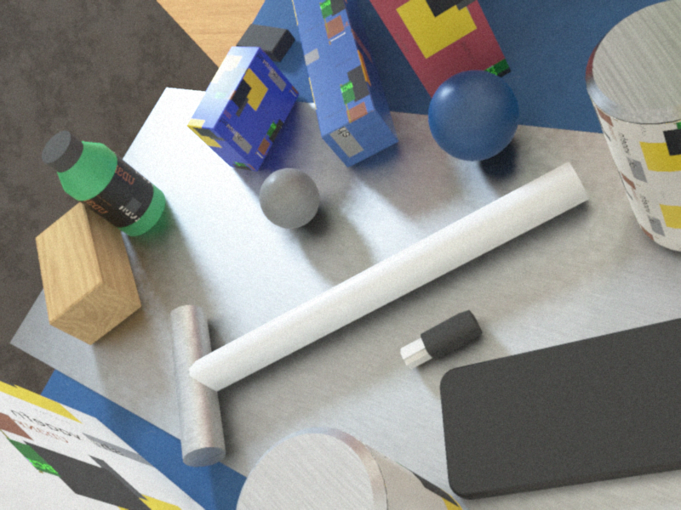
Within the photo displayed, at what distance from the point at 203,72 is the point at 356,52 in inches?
24.66

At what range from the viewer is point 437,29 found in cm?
47.3

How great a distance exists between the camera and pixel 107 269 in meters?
0.576

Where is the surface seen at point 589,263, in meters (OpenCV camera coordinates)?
(0.139, 0.005, 0.418)

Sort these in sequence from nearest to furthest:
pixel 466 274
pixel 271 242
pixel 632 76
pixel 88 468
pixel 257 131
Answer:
pixel 632 76, pixel 88 468, pixel 466 274, pixel 271 242, pixel 257 131

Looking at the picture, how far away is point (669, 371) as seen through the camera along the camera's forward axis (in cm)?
36.2

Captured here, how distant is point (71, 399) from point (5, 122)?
463 millimetres

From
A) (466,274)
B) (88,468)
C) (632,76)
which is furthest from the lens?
(466,274)

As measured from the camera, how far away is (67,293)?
0.567 meters

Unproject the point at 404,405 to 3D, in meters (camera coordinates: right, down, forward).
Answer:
(0.037, 0.087, 0.433)

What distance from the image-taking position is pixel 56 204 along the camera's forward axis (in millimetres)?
971

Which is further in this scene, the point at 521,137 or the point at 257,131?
the point at 257,131

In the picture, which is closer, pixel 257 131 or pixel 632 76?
pixel 632 76

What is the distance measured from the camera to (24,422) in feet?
1.359

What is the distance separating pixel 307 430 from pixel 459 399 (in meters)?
0.114

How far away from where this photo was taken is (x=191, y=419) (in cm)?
47.3

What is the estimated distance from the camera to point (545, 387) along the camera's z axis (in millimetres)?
389

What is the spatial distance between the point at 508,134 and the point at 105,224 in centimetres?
34.7

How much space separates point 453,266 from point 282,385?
5.34 inches

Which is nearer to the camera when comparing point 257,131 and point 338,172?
point 338,172

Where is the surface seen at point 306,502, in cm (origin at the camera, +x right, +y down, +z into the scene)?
(-1.4, 10.3, 30.9)

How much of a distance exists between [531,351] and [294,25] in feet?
1.301

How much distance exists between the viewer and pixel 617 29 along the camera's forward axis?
330 mm
